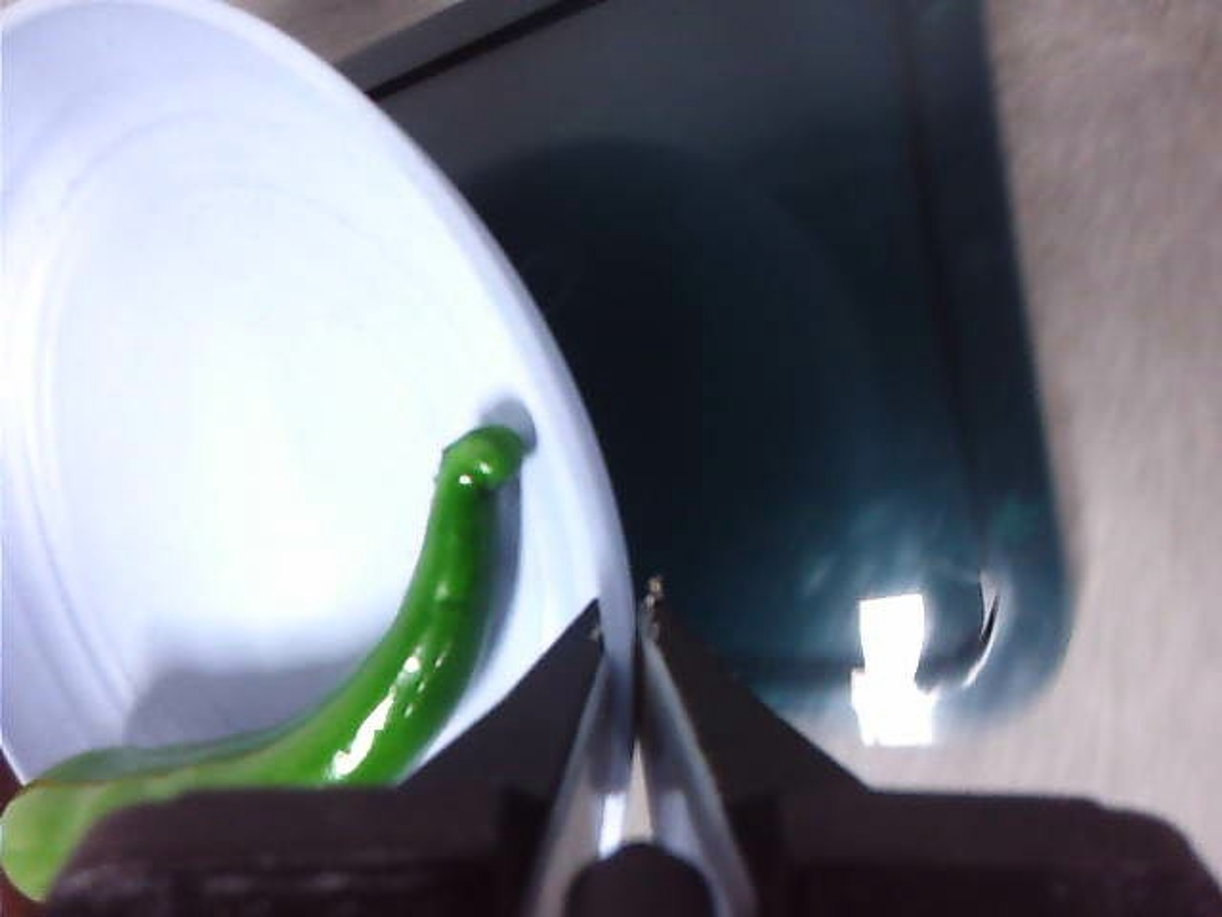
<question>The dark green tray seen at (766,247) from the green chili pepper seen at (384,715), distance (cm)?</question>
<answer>Around 11.7 cm.</answer>
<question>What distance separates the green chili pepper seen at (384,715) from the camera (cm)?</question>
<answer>Around 15.7 cm.</answer>
